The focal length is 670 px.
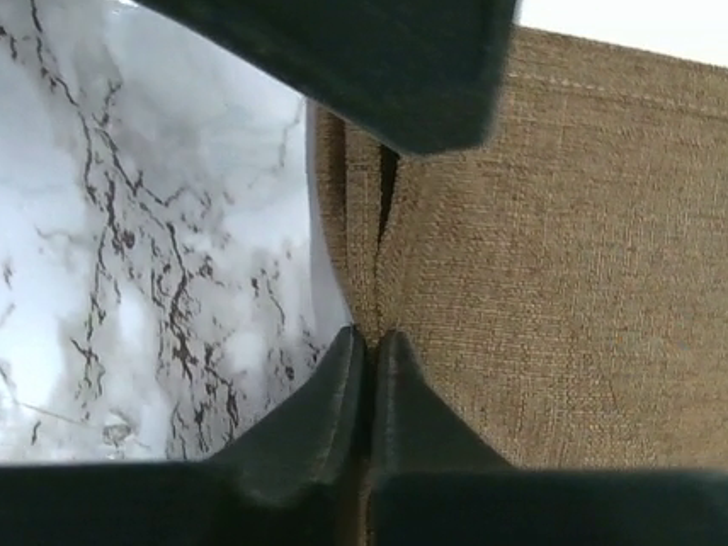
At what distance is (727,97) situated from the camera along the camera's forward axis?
0.531ft

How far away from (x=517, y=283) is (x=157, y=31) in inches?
3.81

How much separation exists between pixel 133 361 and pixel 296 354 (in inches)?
1.35

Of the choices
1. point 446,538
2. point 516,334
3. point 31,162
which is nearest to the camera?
point 446,538

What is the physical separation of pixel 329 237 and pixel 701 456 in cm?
12.1

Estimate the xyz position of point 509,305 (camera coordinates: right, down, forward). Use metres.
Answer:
(0.035, 0.008, 0.161)

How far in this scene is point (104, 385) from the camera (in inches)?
5.66

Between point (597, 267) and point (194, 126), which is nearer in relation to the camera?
point (194, 126)

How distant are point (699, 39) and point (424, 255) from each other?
0.292ft

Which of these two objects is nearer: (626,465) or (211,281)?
(211,281)

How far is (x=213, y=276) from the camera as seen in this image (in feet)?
0.47

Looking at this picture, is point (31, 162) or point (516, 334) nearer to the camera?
point (31, 162)

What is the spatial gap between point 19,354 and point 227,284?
4.3 cm

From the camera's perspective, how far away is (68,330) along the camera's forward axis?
0.460ft

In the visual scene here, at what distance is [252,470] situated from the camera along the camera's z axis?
2.99 inches

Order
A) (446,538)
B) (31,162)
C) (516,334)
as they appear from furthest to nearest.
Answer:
(516,334)
(31,162)
(446,538)

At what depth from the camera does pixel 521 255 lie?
0.16m

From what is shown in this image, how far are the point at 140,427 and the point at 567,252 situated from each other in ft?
0.35

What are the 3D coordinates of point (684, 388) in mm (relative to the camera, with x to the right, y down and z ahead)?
(86, 31, 174)

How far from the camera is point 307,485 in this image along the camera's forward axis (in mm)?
68

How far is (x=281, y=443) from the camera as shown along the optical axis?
8.6cm

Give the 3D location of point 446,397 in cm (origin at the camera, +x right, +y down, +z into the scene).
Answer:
(2.0, 3.0, 16.1)

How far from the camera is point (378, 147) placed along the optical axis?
0.14 metres
